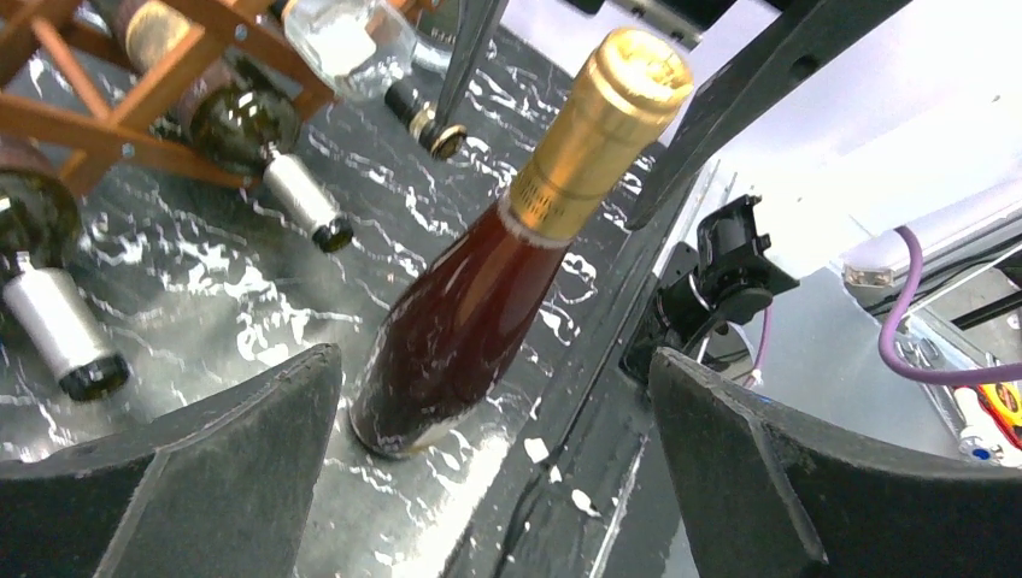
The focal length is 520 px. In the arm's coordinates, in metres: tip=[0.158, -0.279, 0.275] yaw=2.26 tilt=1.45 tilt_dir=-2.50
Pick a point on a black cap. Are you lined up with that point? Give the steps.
Black cap: at (100, 376)
Where the gripper would land, going straight down: (357, 510)
Error right in the picture ≈ -0.148 m
Error up in the picture ≈ 0.039 m
Picture right, in the arm's axes = (cos(yaw), sin(yaw)) = (cos(2.26), sin(2.26)) = (-0.636, 0.772)
Picture up, in the arm's axes = (-sin(yaw), cos(yaw)) = (-0.772, -0.636)
Move = error right × picture right + error up × picture up = -0.148 × (-0.636, 0.772) + 0.039 × (-0.772, -0.636) = (0.064, -0.139) m
Target = tip + move = (0.158, -0.279) + (0.064, -0.139) = (0.222, -0.418) m
Length of the move = √(0.064² + (-0.139)²) = 0.153 m
Lined up (within 0.02 m)? 0.153 ≥ 0.02, so no
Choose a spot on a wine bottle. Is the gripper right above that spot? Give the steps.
Wine bottle: at (239, 119)
Where the gripper would land, going straight down: (357, 510)
Error right in the picture ≈ -0.128 m
Error up in the picture ≈ 0.222 m
Picture right, in the arm's axes = (cos(yaw), sin(yaw)) = (cos(2.26), sin(2.26)) = (-0.636, 0.772)
Picture up, in the arm's axes = (-sin(yaw), cos(yaw)) = (-0.772, -0.636)
Move = error right × picture right + error up × picture up = -0.128 × (-0.636, 0.772) + 0.222 × (-0.772, -0.636) = (-0.090, -0.240) m
Target = tip + move = (0.158, -0.279) + (-0.090, -0.240) = (0.068, -0.519) m
Length of the move = √((-0.090)² + (-0.240)²) = 0.256 m
Lined up (within 0.02 m)? 0.256 ≥ 0.02, so no
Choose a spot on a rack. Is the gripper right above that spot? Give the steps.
Rack: at (104, 135)
Where the gripper would land, going straight down: (357, 510)
Error right in the picture ≈ -0.191 m
Error up in the picture ≈ 0.177 m
Picture right, in the arm's axes = (cos(yaw), sin(yaw)) = (cos(2.26), sin(2.26)) = (-0.636, 0.772)
Picture up, in the arm's axes = (-sin(yaw), cos(yaw)) = (-0.772, -0.636)
Move = error right × picture right + error up × picture up = -0.191 × (-0.636, 0.772) + 0.177 × (-0.772, -0.636) = (-0.015, -0.260) m
Target = tip + move = (0.158, -0.279) + (-0.015, -0.260) = (0.143, -0.539) m
Length of the move = √((-0.015)² + (-0.260)²) = 0.260 m
Lined up (within 0.02 m)? 0.260 ≥ 0.02, so no
